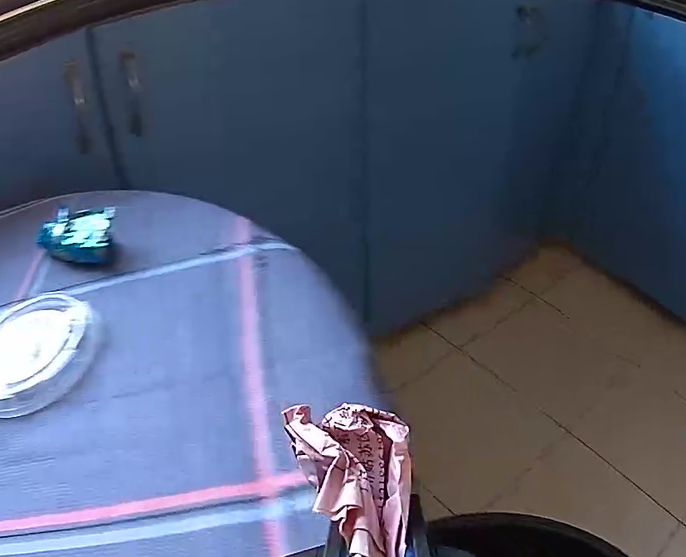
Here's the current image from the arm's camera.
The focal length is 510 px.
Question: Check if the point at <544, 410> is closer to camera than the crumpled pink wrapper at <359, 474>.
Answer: Nope.

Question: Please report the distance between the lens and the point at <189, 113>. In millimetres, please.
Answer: The depth is 590 mm.

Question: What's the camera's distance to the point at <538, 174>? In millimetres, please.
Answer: 1159 mm or so.

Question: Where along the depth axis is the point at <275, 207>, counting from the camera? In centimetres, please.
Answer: 74.7 cm.

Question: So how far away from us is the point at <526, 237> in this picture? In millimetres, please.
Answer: Around 1271 mm.

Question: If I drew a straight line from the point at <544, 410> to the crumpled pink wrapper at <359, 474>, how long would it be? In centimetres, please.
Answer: Around 95.1 cm, point to point.

